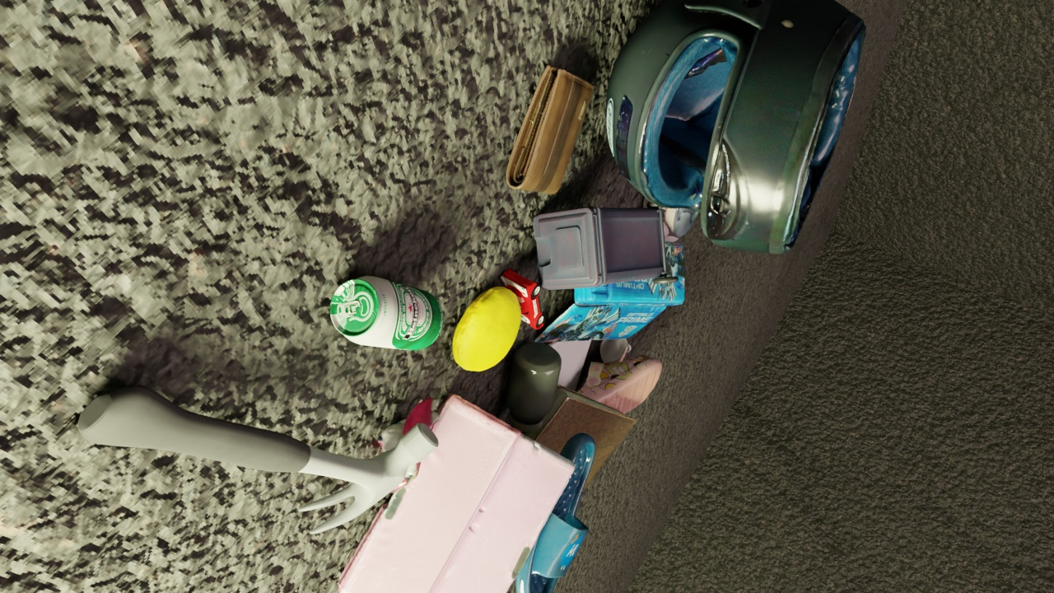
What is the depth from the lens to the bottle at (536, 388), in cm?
93.3
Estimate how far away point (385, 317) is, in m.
0.58
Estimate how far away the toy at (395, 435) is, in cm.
72.4
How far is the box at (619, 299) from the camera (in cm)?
100.9
